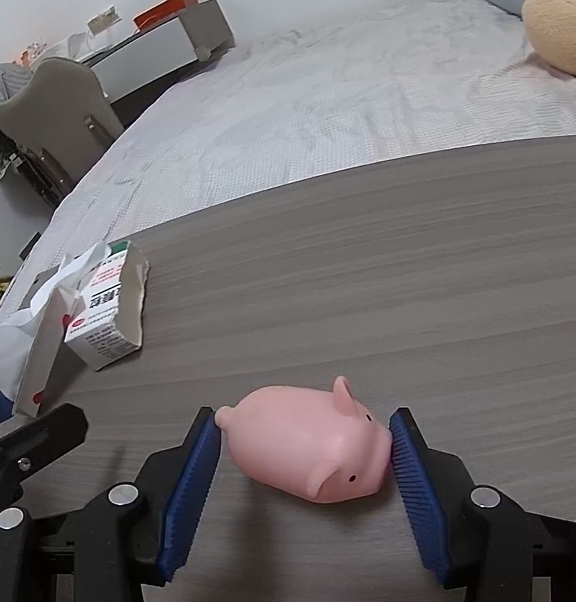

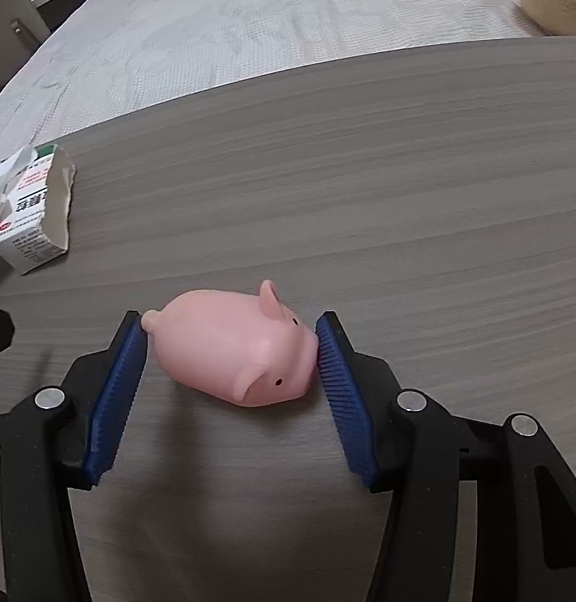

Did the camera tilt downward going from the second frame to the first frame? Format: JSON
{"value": "no"}
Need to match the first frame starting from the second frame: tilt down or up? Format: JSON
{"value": "up"}
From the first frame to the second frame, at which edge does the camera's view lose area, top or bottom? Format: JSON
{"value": "top"}
